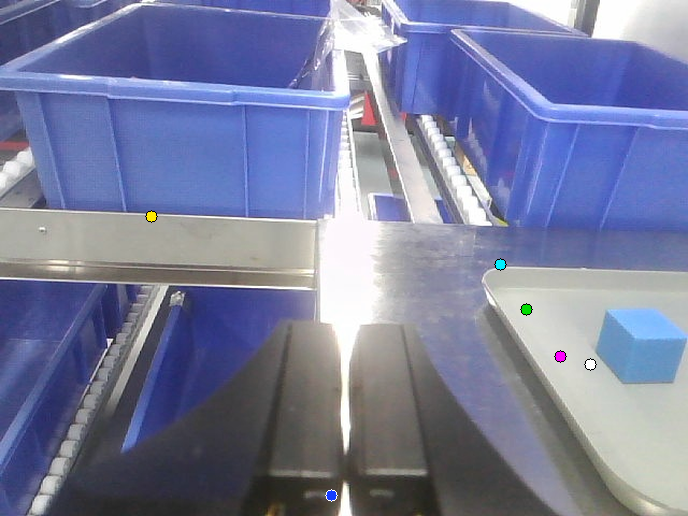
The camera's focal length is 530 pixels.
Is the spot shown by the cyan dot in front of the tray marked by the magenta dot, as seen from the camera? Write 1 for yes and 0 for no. 0
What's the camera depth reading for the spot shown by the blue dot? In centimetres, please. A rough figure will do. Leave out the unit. 8
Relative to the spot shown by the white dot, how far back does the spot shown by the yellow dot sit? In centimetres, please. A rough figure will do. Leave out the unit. 23
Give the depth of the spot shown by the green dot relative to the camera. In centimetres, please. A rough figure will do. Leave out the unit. 42
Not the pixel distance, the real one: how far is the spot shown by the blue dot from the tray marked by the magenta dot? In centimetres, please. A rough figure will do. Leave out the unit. 34
